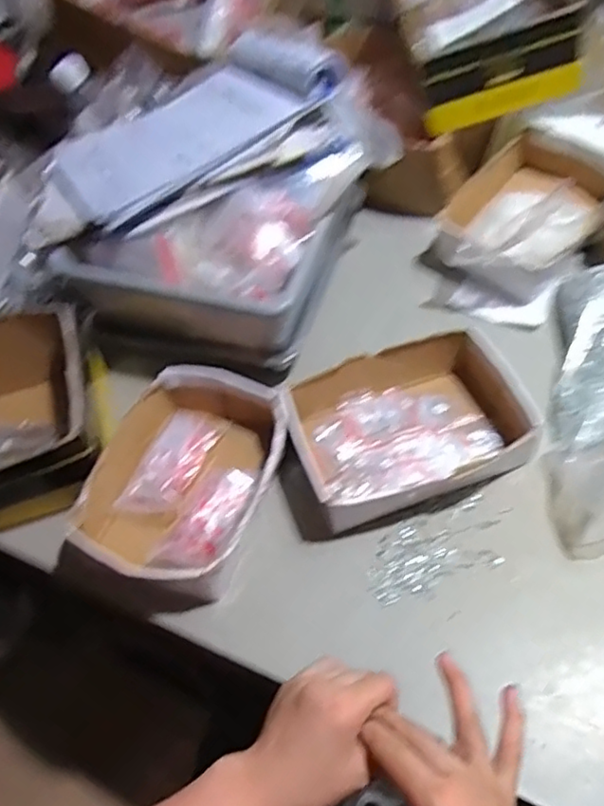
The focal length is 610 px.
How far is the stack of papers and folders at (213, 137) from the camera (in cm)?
73.0
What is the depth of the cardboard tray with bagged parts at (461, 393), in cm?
67.1
